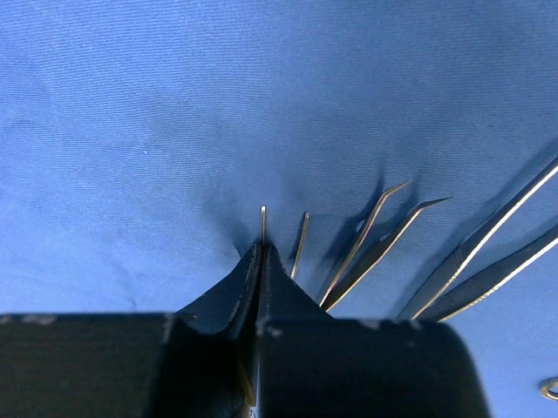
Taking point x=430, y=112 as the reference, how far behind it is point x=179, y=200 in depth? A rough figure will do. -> Point x=179, y=200 is farther by 43 mm.
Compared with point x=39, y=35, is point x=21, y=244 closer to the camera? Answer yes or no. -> No
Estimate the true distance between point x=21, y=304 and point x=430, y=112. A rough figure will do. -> roughly 284 mm
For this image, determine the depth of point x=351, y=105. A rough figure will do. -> Depth: 96 mm.
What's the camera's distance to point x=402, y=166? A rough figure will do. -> Its depth is about 106 mm.
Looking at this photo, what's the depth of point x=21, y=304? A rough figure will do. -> Point x=21, y=304 sits about 241 mm away.
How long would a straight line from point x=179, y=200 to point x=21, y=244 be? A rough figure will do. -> It's about 114 mm.
